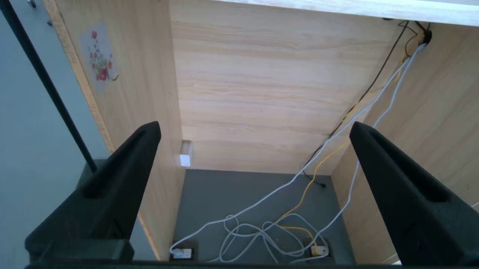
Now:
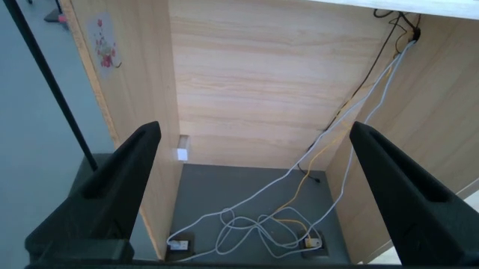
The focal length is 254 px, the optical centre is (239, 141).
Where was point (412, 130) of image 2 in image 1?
[422, 137]
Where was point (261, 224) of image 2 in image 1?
[266, 231]
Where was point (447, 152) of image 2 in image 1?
[461, 161]
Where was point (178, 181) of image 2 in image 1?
[181, 188]
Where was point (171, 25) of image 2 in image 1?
[173, 31]
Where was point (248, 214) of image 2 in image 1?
[252, 221]
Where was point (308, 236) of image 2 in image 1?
[314, 244]
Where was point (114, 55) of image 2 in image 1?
[111, 67]
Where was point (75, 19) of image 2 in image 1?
[66, 32]
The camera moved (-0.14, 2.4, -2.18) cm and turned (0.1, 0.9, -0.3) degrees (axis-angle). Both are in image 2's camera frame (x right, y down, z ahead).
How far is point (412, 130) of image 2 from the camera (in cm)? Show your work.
Match in image 1: (422, 137)
Lens distortion: small
With the camera's turn undone = (422, 137) rotated by (-0.1, -0.9, 0.3) degrees = (416, 138)
Parallax in y = 138 - 130 = 8 px, too small to triangulate
Depth by eye ≈ 76.9 cm
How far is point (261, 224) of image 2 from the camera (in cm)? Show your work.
Match in image 1: (266, 231)
Lens distortion: small
With the camera's turn undone = (266, 231) rotated by (-0.1, -0.9, 0.3) degrees = (262, 231)
Parallax in y = 231 - 224 = 7 px, too small to triangulate
Depth by eye ≈ 108.5 cm
